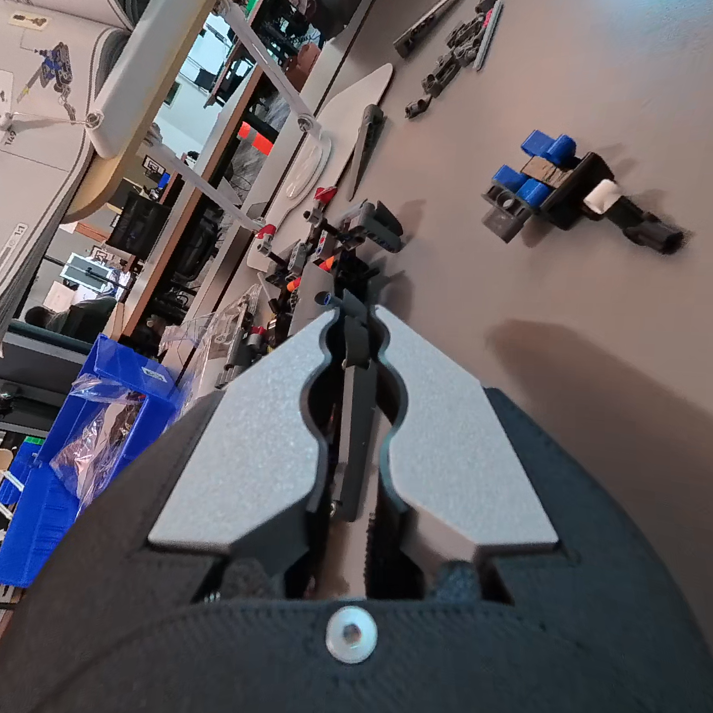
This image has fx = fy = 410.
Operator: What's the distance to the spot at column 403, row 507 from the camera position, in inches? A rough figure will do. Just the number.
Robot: 3
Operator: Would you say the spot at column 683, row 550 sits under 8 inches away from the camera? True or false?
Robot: True.
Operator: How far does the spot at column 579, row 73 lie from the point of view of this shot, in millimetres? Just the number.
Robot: 186
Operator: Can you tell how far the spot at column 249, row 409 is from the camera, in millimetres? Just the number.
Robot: 89
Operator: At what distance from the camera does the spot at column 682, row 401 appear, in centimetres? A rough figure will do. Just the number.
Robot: 11
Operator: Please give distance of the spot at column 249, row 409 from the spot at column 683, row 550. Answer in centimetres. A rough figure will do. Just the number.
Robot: 11
